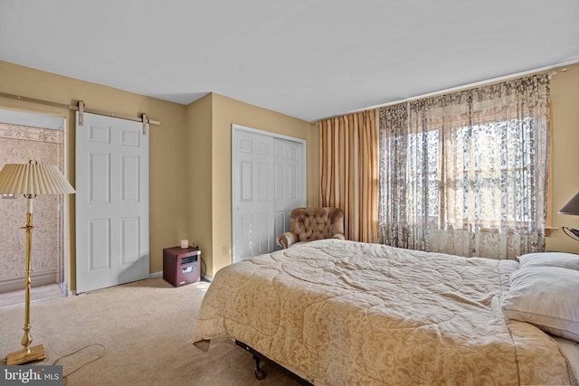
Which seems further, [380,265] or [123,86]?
[123,86]

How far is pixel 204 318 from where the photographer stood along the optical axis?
1862 millimetres

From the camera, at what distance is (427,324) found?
1137mm

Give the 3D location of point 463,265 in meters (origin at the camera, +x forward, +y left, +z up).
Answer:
(2.03, -1.32, -0.55)

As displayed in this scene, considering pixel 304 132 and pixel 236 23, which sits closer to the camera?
pixel 236 23

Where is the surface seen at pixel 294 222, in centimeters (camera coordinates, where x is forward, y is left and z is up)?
(414, -8, -46)

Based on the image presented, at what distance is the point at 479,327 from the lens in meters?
1.11

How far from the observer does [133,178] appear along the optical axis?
11.5 feet

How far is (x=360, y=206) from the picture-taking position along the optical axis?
4.18 metres

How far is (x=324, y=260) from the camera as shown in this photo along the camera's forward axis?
219 cm

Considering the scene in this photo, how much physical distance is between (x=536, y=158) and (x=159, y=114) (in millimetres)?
4583

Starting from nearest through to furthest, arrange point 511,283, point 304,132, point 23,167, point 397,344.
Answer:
point 397,344 < point 511,283 < point 23,167 < point 304,132

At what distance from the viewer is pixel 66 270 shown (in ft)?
10.2

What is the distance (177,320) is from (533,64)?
168 inches

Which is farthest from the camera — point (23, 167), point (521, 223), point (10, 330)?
point (521, 223)

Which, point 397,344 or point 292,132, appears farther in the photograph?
point 292,132

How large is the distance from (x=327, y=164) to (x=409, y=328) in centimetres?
363

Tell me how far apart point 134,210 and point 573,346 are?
13.1 ft

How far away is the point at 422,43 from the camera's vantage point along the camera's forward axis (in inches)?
91.0

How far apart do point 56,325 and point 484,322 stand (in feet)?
10.5

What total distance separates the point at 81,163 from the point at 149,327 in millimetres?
2067

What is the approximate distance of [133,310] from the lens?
269 centimetres

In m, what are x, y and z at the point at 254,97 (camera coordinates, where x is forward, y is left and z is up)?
(3.65, 0.47, 1.31)
